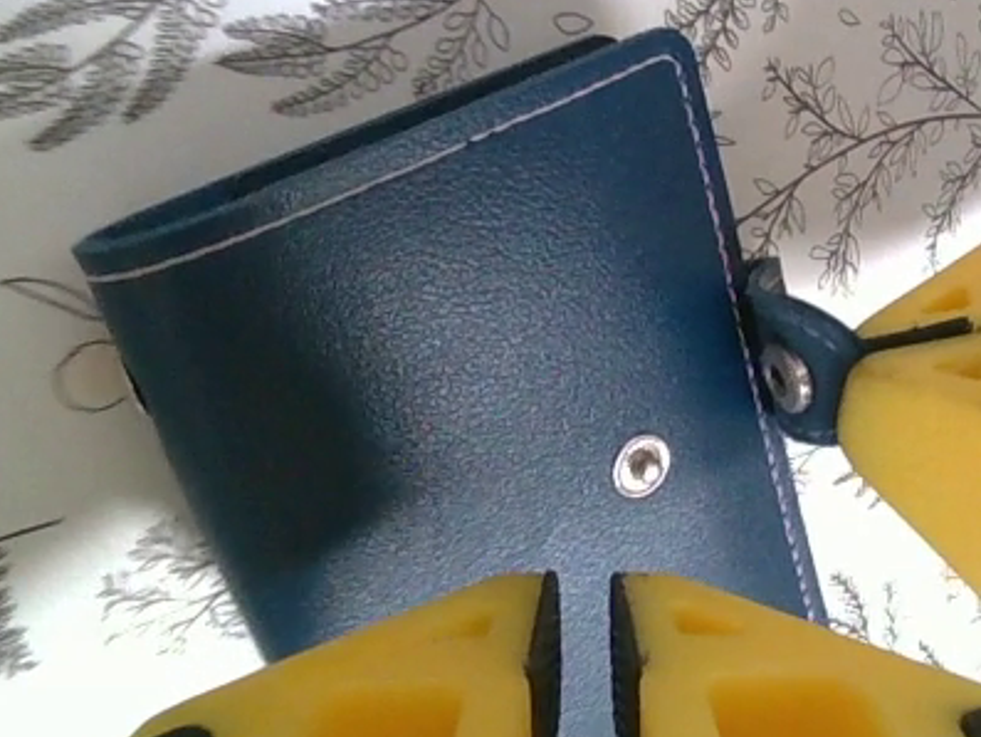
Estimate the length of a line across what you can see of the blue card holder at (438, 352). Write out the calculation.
Actual size ≈ 7.0 cm
Opposite edges: (230, 583), (756, 381)
Size in pixels = sqrt((756 - 230)^2 + (583 - 381)^2) = 563 px
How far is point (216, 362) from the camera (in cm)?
9.6
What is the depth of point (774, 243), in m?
0.166
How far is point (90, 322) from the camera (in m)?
0.103
